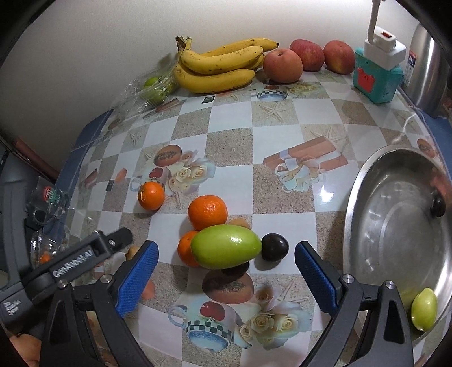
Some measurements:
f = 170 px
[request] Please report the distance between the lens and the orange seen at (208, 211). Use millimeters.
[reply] 160
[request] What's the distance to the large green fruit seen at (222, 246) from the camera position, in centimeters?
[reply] 12.0
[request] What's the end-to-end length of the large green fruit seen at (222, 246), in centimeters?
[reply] 5.2
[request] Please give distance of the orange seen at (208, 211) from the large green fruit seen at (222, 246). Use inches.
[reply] 1.9
